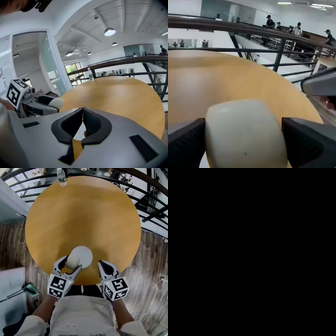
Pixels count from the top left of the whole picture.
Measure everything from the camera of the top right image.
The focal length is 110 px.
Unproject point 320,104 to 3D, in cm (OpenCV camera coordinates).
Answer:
(119.4, 39.0, 182.7)

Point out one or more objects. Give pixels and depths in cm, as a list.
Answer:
- cream-white cup (244, 143): 9.2 cm

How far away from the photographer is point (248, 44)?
532.9 cm

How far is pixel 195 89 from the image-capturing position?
0.387 metres

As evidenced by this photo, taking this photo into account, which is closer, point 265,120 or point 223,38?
point 265,120

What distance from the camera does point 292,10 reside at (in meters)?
5.882

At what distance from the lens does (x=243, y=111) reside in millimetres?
107

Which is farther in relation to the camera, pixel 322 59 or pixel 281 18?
pixel 281 18

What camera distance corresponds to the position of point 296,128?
9.5 centimetres

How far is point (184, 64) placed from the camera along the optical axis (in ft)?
1.703

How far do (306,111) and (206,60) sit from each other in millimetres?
576

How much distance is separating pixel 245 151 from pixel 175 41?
647.7cm

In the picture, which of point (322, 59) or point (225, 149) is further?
point (322, 59)

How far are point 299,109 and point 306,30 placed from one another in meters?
6.855

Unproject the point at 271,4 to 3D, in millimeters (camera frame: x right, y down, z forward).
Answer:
(1449, -5449, 6445)

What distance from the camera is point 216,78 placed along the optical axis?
0.484 meters

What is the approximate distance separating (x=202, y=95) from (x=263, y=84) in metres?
0.279

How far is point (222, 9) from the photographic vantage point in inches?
220.98
